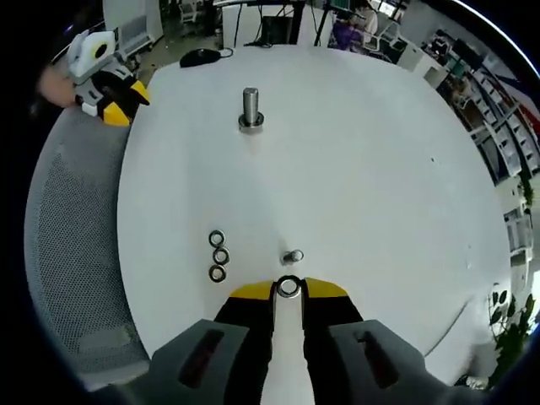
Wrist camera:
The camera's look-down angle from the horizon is 69 degrees.
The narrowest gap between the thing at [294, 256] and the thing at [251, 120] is 0.166 m.
